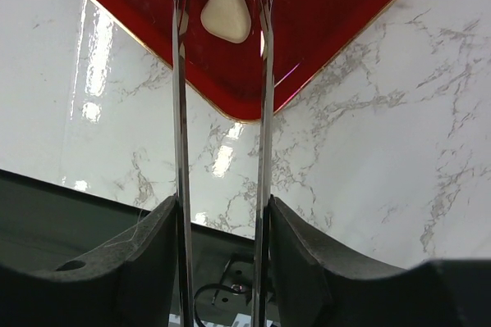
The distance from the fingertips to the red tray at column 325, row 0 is 0.15 meters.
